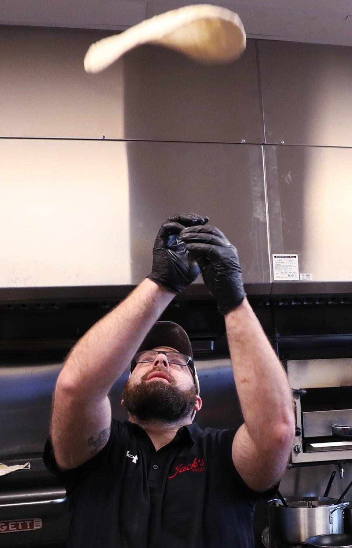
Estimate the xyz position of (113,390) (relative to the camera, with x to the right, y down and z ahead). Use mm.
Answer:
(-266, 497, 2127)

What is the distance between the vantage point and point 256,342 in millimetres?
1106

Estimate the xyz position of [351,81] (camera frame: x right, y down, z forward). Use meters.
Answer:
(0.78, -0.85, 2.21)

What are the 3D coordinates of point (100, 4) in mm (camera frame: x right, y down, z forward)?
(-286, -1023, 1887)

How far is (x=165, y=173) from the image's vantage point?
198 cm

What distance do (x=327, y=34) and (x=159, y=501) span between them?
197cm

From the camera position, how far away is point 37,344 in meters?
2.13

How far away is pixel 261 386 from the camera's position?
1101 millimetres

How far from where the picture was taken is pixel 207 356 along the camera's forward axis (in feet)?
7.34

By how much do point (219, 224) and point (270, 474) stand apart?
3.43 ft

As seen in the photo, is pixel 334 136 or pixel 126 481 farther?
pixel 334 136

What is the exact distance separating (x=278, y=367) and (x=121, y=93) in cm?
138

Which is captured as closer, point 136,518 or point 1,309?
point 136,518

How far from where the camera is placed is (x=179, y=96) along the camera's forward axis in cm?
206

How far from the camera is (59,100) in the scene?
6.50ft

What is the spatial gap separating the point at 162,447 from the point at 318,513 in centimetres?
77

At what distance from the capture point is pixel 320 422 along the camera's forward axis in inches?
84.0

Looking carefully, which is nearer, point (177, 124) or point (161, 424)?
point (161, 424)

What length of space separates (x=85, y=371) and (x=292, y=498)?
4.49 ft

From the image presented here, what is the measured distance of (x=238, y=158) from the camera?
2037 millimetres

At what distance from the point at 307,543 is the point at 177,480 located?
0.69 m
